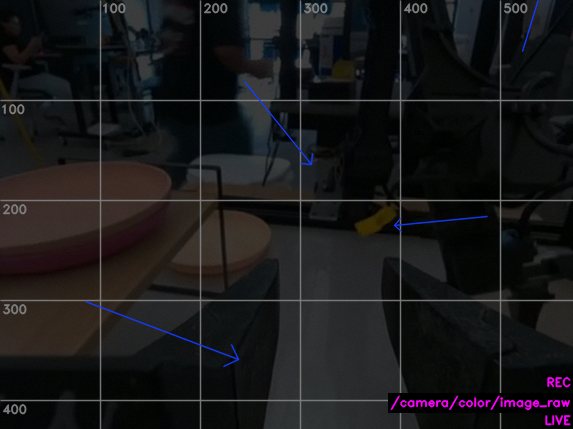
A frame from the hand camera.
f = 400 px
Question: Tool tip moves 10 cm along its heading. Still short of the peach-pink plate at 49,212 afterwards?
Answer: yes

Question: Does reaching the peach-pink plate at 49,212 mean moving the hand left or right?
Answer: left

